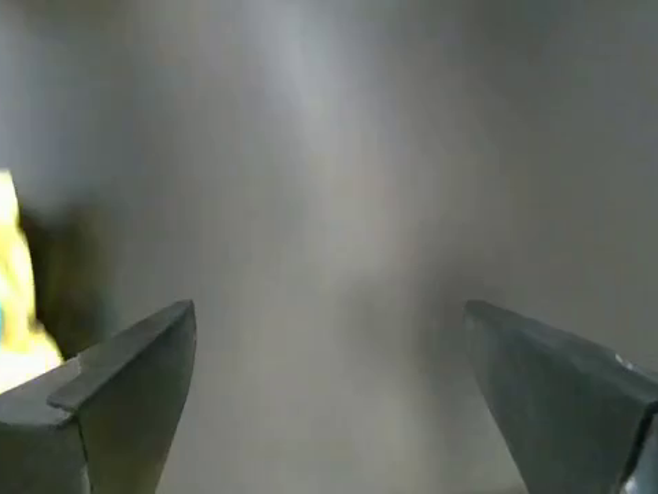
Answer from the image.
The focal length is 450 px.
Distance of the surface at column 584, row 357 from the lens, in millimetres?
79 mm.

How far is the surface at column 220, row 76 from where the picture was taken, in millimetres?
284 mm.

please estimate depth for the surface at column 311, row 74
Give it in millimetres.
271 mm.

Compute the depth of the surface at column 299, row 415 in camera coordinates. Give it in millimetres.
249 mm.

Estimate depth: the surface at column 532, row 78. Give it in millimetres.
245 mm.

